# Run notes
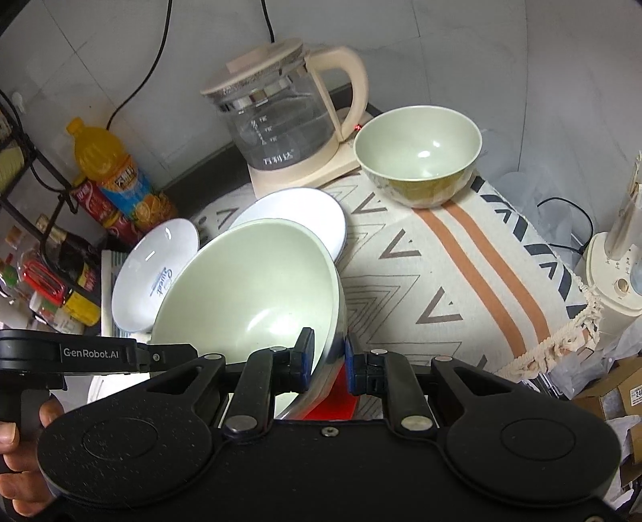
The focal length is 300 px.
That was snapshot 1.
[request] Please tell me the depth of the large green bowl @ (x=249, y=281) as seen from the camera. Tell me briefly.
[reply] 21.7 centimeters from the camera.
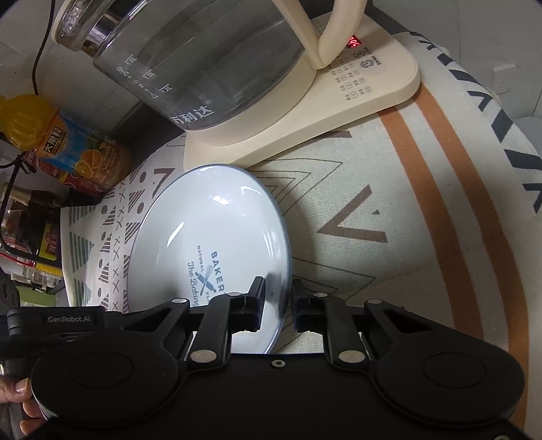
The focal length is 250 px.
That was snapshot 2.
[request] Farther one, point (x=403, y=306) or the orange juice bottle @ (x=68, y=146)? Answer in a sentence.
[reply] The orange juice bottle @ (x=68, y=146) lies farther out.
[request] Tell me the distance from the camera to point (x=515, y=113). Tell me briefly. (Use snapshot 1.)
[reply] Approximately 72.2 centimeters.
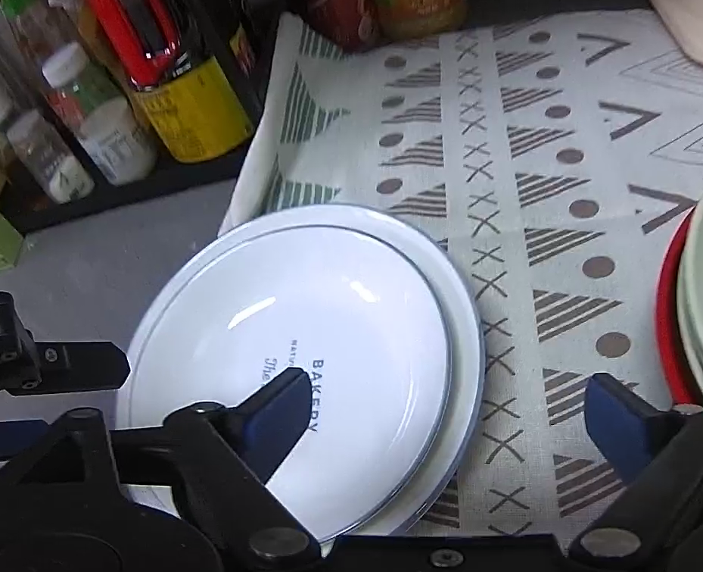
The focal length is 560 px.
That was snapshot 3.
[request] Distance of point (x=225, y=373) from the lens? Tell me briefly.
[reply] 32.7 centimeters or so.
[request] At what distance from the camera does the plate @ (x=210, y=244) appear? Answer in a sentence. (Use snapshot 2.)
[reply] Its depth is about 20.7 centimeters.
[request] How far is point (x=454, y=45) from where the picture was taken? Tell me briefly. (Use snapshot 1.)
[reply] Roughly 50.8 centimeters.
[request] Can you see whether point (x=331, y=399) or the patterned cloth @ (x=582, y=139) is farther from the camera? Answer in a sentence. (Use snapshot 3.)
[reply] The patterned cloth @ (x=582, y=139) lies farther out.
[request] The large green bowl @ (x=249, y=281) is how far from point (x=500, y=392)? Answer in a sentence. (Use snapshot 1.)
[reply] The distance is about 18.6 centimeters.
